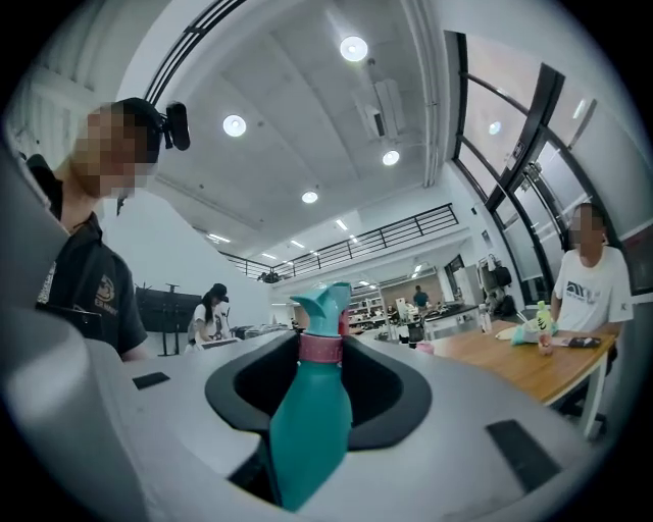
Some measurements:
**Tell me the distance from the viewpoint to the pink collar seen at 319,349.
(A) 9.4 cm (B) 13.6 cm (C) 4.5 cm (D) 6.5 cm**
(A)

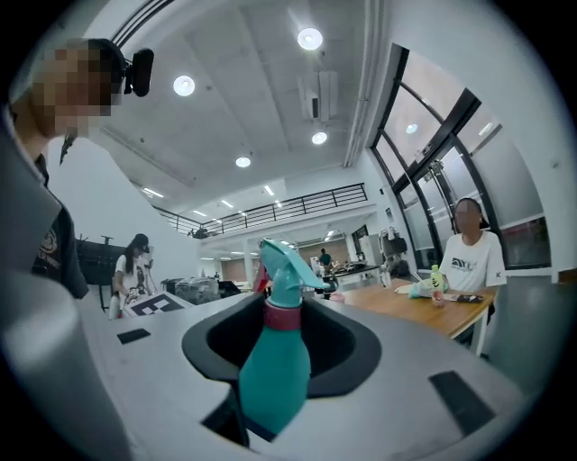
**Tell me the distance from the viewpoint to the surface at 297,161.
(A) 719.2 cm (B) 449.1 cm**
(B)

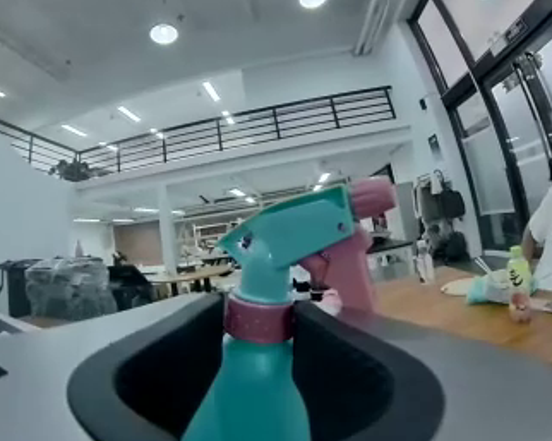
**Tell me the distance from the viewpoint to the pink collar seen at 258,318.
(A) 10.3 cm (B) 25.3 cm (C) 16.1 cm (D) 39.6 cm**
(A)

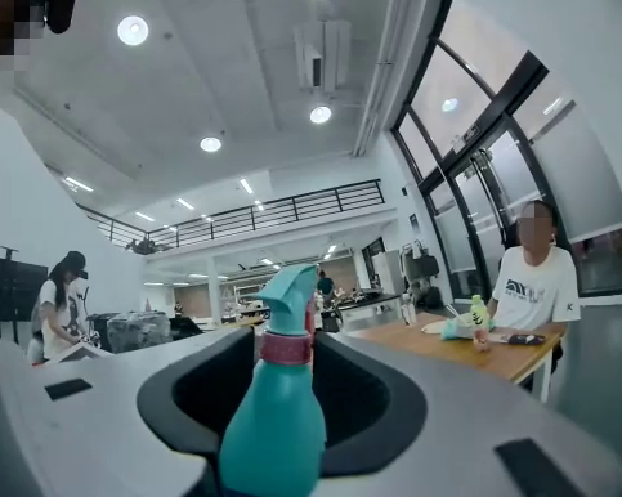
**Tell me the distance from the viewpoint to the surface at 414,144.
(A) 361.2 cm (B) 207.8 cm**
(A)

